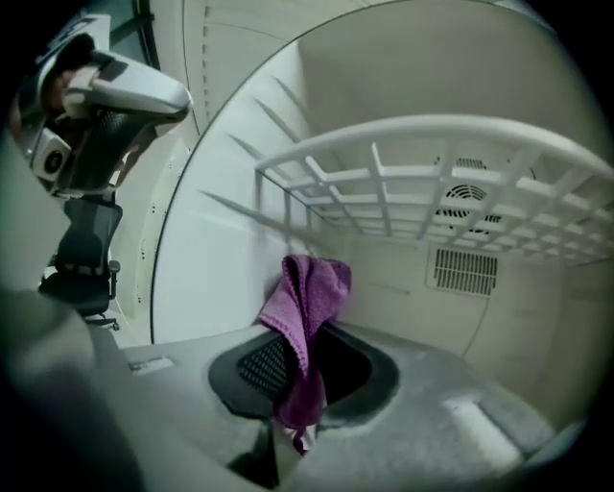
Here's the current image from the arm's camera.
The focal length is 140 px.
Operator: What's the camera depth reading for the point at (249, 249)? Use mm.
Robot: 95
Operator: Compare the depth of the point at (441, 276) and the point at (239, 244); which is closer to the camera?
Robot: point at (239, 244)
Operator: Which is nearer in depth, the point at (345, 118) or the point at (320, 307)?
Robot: point at (320, 307)
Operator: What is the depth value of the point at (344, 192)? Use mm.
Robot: 203
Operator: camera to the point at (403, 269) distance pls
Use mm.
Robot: 170
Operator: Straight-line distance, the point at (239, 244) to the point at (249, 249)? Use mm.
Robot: 9
